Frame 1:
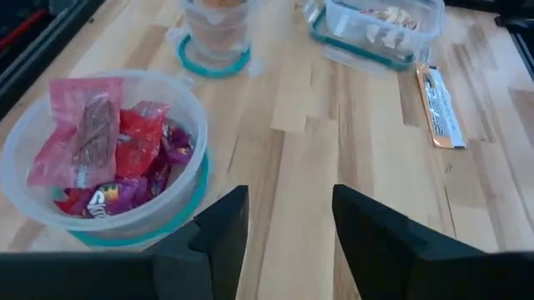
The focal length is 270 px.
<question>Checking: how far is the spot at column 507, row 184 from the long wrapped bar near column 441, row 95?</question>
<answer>~5.9 in</answer>
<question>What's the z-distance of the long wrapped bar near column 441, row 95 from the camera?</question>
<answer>~15.9 in</answer>
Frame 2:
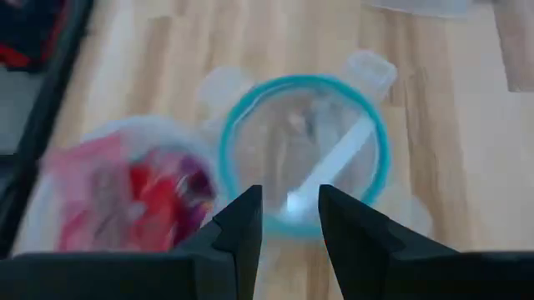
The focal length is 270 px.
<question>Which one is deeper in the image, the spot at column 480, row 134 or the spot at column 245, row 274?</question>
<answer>the spot at column 480, row 134</answer>
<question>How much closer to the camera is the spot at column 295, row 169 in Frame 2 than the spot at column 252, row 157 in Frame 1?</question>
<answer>1.9 in</answer>
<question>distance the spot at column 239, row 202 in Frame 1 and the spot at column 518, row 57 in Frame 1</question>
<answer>~24.4 in</answer>
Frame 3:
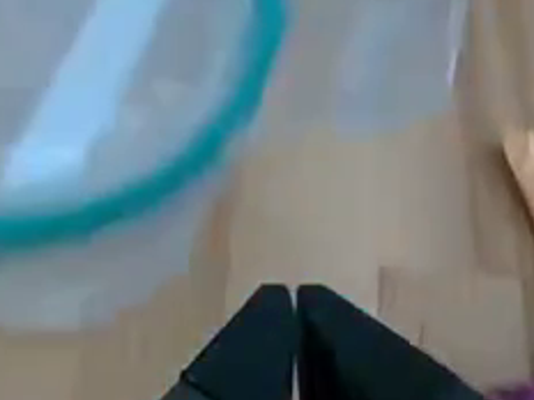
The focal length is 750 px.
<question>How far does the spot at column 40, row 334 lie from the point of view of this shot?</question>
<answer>~7.7 in</answer>
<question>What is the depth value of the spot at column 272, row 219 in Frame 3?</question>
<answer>~8.8 in</answer>
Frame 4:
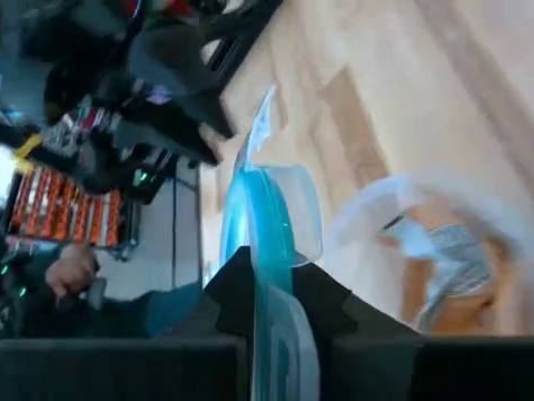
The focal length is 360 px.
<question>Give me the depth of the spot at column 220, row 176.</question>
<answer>~20.8 in</answer>
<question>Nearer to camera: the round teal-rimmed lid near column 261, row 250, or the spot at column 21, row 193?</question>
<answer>the round teal-rimmed lid near column 261, row 250</answer>
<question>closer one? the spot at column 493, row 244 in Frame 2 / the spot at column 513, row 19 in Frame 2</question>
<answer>the spot at column 493, row 244 in Frame 2</answer>
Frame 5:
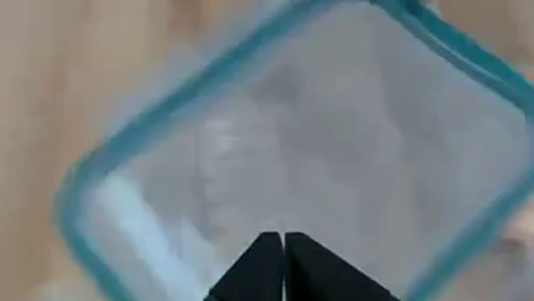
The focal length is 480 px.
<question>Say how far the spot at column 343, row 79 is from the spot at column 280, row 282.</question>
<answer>~9.0 in</answer>
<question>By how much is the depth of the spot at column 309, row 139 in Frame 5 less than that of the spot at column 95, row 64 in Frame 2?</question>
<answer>3.8 in</answer>
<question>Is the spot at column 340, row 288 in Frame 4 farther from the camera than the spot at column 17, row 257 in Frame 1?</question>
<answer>yep</answer>
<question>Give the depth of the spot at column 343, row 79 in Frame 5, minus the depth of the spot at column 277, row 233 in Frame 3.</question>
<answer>2.9 in</answer>
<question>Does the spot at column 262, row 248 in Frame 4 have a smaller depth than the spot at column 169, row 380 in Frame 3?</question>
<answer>yep</answer>
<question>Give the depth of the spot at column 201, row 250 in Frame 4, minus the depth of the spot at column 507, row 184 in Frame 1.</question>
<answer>7.9 in</answer>
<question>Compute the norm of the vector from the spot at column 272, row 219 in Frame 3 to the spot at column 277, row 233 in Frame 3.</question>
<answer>~0.2 in</answer>
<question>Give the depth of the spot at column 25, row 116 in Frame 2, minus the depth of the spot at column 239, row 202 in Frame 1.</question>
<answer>9.7 in</answer>
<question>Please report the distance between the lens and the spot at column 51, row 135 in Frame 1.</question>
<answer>~9.1 in</answer>
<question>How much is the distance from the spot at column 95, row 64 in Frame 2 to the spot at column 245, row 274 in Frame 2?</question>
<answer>~16.3 in</answer>
